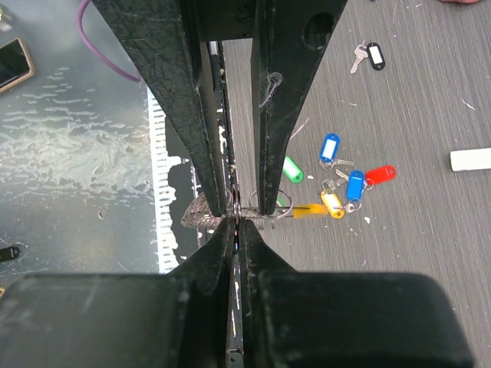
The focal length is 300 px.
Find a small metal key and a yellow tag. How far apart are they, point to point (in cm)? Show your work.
Small metal key: pixel (360, 51), depth ≈ 49.0 cm
Yellow tag: pixel (331, 201), depth ≈ 45.9 cm
Difference in the image plane ≈ 25.1 cm
Depth difference = 49.0 - 45.9 = 3.1 cm
Total distance = √(difference in the image plane² + depth difference²) = √(25.1² + 3.1²) = 25.3 cm
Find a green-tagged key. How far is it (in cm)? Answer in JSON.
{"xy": [292, 170], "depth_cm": 47.1}
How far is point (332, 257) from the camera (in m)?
0.451
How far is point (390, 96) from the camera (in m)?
0.477
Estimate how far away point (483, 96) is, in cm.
46.2
